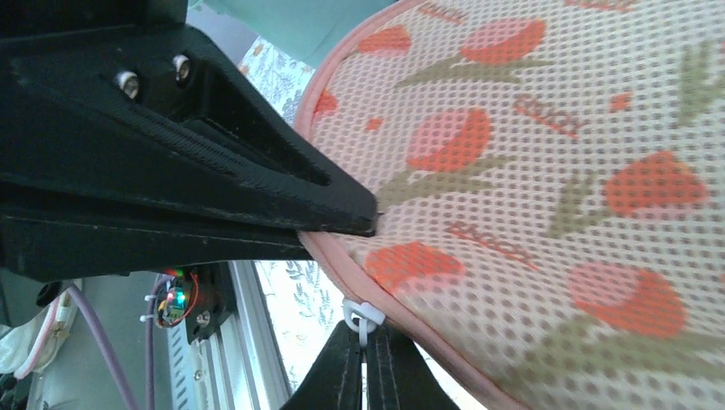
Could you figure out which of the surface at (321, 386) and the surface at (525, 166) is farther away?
the surface at (525, 166)
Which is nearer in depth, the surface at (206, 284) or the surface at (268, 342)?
the surface at (268, 342)
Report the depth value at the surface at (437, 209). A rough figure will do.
approx. 10 cm
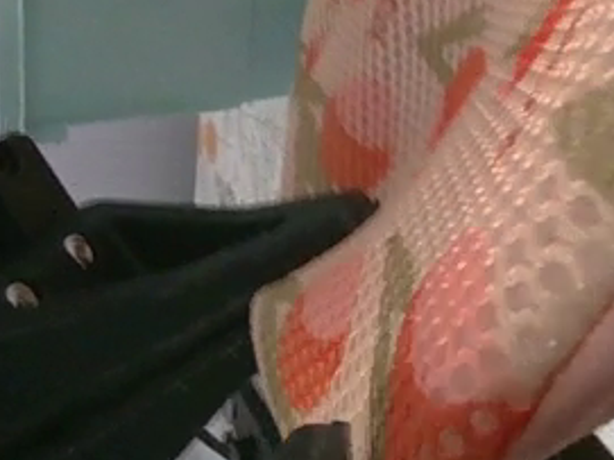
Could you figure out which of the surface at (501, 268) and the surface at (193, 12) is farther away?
the surface at (193, 12)
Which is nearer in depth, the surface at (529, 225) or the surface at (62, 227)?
the surface at (529, 225)
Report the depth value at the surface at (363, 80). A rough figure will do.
approx. 21 cm
